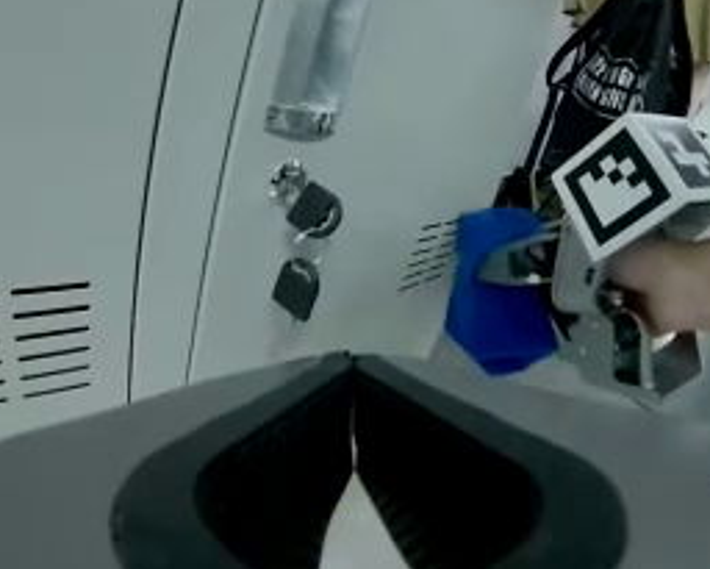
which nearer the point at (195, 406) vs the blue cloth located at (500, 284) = The point at (195, 406)
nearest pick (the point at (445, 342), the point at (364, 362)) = The point at (364, 362)
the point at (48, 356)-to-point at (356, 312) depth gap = 6 inches
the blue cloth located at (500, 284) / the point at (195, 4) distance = 12 inches
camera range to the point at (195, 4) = 4 inches
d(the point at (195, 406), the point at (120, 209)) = 4 inches
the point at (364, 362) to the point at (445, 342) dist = 14 inches
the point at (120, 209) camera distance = 6 inches
